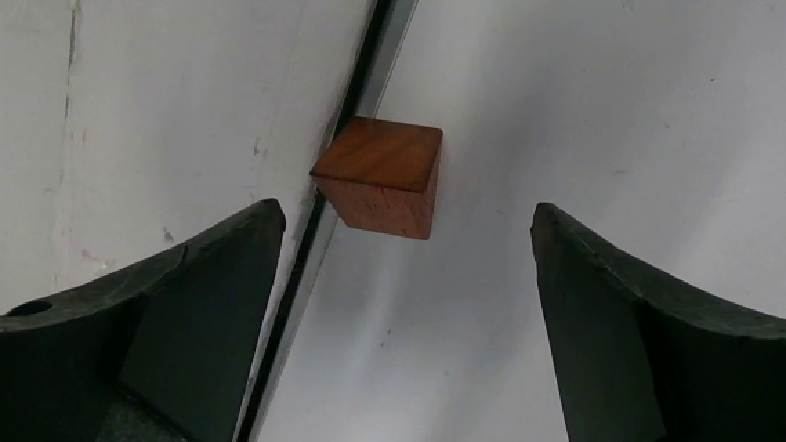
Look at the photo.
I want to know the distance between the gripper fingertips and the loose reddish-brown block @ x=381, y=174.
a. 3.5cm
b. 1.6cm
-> b. 1.6cm
